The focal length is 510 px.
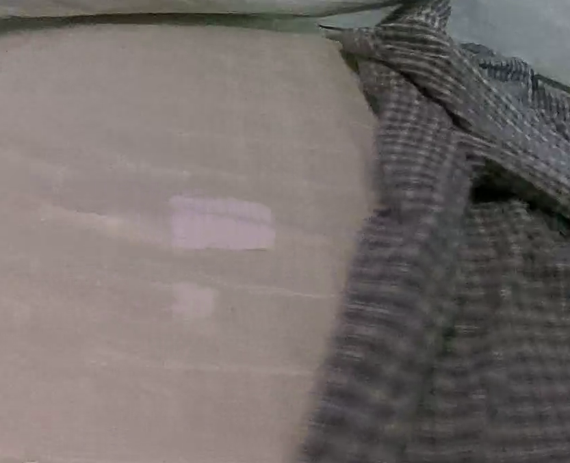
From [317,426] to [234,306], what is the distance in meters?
0.075

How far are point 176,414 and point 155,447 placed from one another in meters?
0.017

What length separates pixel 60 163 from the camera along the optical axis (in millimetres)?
282

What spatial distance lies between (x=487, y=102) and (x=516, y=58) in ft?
0.801

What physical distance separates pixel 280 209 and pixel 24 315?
14.7cm

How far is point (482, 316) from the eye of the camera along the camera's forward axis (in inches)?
9.38

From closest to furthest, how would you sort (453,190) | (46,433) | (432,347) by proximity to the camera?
1. (46,433)
2. (432,347)
3. (453,190)

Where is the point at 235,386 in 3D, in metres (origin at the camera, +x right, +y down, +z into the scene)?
(-0.020, 0.063, 0.200)

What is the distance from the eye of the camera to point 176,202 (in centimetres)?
27.1

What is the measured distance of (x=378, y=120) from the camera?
0.390 metres

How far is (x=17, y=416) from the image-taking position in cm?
16.8

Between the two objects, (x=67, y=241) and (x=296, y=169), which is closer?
(x=67, y=241)

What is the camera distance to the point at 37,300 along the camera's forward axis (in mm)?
211

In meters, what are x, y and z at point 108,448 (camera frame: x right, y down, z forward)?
(-0.065, 0.081, 0.169)

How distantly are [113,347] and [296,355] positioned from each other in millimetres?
80

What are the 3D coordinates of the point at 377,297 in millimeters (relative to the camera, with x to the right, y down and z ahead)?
(43, 30, 231)

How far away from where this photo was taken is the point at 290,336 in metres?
0.224

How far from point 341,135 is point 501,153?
0.382 feet

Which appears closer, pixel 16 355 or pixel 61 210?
pixel 16 355

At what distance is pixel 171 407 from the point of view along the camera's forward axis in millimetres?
188

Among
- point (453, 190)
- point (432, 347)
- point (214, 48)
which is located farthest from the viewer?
point (214, 48)

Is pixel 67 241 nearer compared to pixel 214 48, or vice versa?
pixel 67 241

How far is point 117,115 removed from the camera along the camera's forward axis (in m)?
0.326
